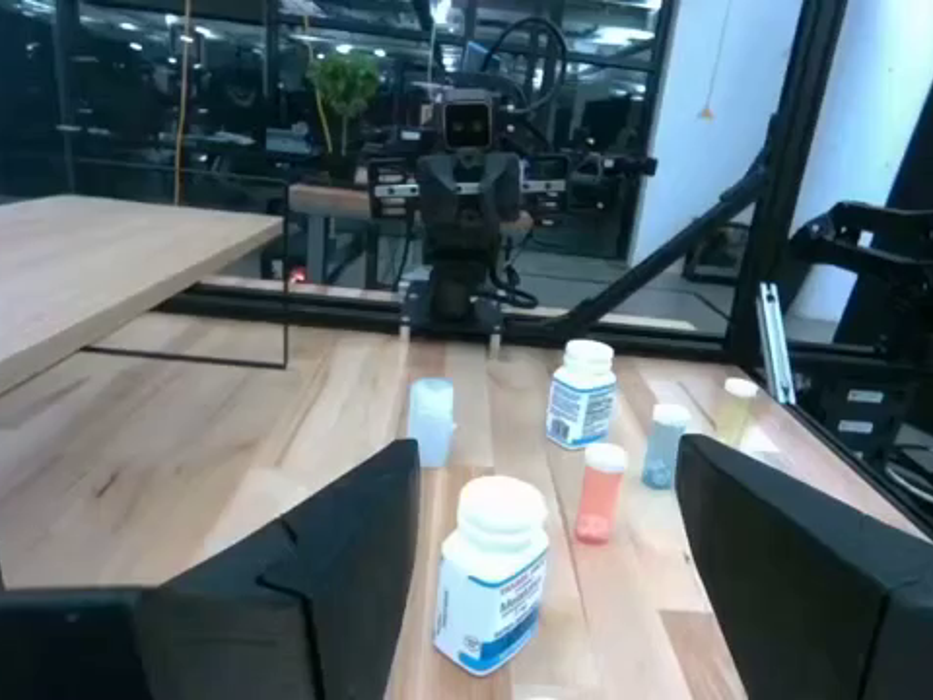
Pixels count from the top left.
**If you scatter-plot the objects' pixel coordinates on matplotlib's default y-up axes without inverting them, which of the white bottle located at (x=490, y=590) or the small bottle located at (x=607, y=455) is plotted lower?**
the small bottle

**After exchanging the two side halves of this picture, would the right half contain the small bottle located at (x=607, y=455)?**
no

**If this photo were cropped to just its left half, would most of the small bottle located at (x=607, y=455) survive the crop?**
no

